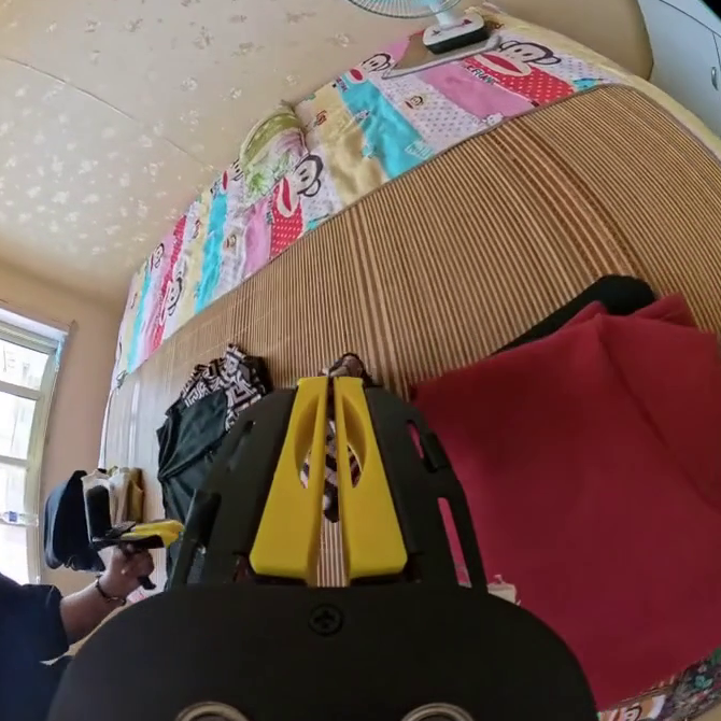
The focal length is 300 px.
1. Assess if pixel (155, 237) is at a larger distance from the camera than pixel (430, 385).
yes
2. What's the distance to pixel (524, 203) from the camera position?
roughly 0.358 m
3. Which of these is closer to the viewer: pixel (264, 135) or pixel (88, 304)?
pixel (264, 135)
4. Looking at this photo, what's the depth of pixel (484, 313)?
roughly 0.353 m
5. Less than 0.03 m between the lens and pixel (433, 603)?
no
6. What's the distance between pixel (484, 313) and pixel (264, 135)?
roughly 0.937 m
7. Give an estimate of the distance between pixel (433, 603) and pixel (155, 237).
roughly 1.842 m
